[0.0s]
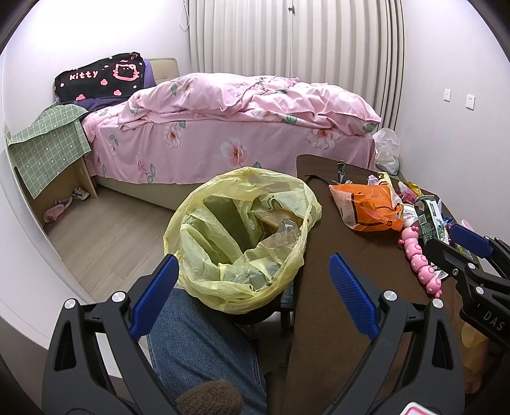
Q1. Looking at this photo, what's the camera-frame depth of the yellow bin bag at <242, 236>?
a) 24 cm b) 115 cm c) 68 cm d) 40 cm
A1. d)

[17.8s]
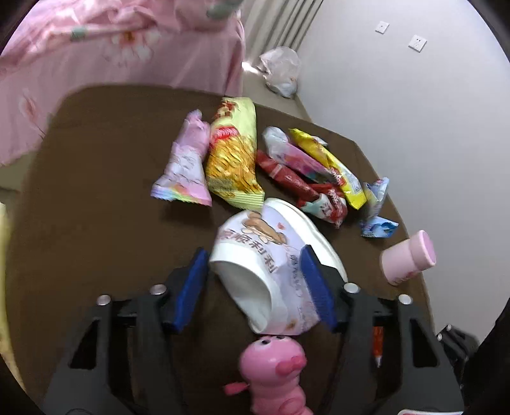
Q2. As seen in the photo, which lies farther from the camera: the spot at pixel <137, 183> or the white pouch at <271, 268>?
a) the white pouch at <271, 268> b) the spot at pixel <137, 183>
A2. b)

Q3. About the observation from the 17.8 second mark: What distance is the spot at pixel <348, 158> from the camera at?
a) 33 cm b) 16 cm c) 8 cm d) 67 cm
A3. a)

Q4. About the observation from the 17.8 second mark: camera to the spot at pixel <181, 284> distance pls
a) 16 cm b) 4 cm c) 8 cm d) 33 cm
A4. c)

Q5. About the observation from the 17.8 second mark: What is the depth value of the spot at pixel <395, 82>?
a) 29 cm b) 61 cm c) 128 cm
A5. b)

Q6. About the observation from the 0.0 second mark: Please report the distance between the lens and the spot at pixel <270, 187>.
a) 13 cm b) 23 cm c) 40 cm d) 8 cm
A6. c)

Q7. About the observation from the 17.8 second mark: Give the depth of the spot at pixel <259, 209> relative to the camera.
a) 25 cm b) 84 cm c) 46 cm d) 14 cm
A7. d)

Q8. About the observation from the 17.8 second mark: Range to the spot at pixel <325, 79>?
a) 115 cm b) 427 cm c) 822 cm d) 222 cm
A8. a)

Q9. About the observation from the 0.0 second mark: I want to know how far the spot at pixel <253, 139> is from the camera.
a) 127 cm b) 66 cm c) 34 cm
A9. b)

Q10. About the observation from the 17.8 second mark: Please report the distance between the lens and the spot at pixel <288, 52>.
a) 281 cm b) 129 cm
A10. b)

